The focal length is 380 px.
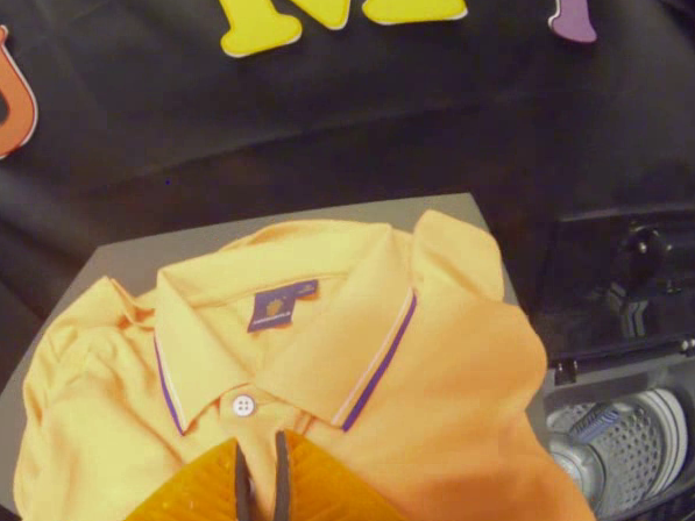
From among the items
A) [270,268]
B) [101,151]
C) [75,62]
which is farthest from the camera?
[101,151]

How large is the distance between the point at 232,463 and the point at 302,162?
56.3 cm

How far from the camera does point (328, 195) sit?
2.136ft

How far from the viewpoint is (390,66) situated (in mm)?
492

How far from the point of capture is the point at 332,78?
19.68 inches

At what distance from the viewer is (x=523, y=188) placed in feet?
2.176

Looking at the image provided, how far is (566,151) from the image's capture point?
603 mm

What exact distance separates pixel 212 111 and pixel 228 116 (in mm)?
28

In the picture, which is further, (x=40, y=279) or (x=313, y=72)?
(x=40, y=279)

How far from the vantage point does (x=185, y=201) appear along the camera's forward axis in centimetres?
63.1

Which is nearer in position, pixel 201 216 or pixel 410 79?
pixel 410 79

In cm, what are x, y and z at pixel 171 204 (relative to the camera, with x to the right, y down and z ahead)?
(-31.7, -12.6, 63.0)

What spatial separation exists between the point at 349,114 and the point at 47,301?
89.3cm

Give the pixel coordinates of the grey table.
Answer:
[146, 264]

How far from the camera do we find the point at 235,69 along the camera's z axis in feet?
1.550

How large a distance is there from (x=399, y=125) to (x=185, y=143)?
349 millimetres

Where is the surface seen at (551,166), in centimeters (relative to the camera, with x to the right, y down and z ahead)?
(40.6, -21.2, 62.8)

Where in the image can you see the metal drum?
(617, 444)

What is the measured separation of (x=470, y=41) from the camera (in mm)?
459

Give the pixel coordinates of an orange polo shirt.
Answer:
[442, 382]
